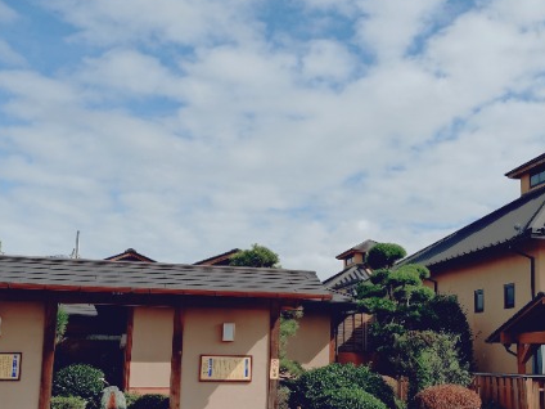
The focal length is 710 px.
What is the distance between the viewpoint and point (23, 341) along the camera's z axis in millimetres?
14188

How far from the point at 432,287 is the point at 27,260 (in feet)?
55.8

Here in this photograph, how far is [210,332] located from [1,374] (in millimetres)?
3922

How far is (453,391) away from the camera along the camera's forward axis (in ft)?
45.2

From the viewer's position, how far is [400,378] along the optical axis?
63.3 ft

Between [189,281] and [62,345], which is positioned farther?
[62,345]

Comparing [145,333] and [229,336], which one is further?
[145,333]

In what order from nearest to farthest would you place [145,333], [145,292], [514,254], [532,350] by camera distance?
1. [145,292]
2. [532,350]
3. [514,254]
4. [145,333]

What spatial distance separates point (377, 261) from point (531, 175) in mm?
10209

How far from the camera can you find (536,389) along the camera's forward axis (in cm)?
1318

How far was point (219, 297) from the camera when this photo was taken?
1476cm

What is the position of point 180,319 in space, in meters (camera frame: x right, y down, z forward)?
(-1.84, 2.34, 14.65)

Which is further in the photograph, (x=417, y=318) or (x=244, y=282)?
(x=417, y=318)

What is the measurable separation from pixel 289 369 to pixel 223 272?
8447 millimetres

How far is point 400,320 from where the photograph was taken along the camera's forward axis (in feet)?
69.8

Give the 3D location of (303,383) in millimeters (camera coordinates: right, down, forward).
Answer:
(678, 3865, 15207)

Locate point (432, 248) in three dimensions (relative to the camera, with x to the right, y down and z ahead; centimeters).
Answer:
(711, 198, 3113)

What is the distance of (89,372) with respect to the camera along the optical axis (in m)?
24.6

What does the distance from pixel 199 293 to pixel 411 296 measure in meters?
9.67

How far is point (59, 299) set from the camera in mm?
14466

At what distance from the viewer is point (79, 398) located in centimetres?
2400

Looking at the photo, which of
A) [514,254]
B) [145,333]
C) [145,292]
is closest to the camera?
[145,292]

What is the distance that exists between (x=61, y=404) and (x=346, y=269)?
18.6m
